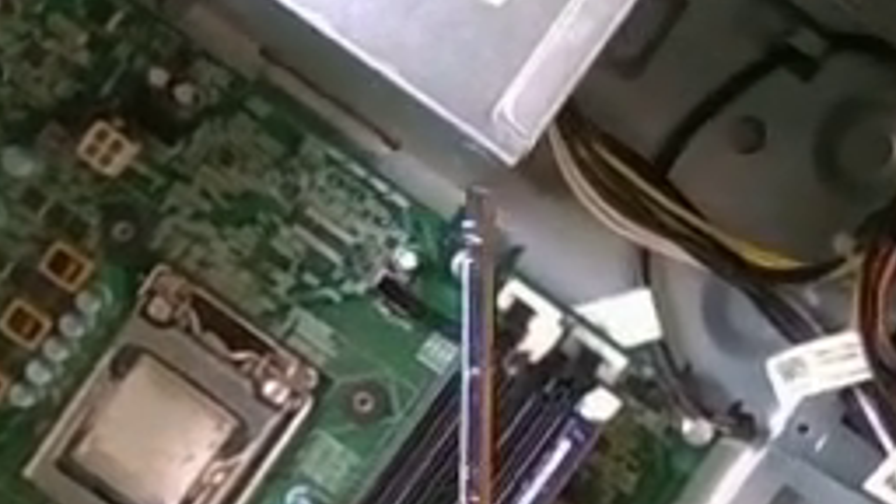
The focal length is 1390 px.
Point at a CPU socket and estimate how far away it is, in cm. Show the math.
Location: (190, 404)
Endpoints: (91, 375), (254, 484)
Size in pixels = √((254 - 91)² + (484 - 375)²) = 196 px
True size ≈ 5.0 cm
Depth = focal length × true size / size in pixels = 1390 × 5.0 / 196 = 35.5 cm
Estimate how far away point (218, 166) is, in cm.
35.3
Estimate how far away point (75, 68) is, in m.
0.352
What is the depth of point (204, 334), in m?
0.352
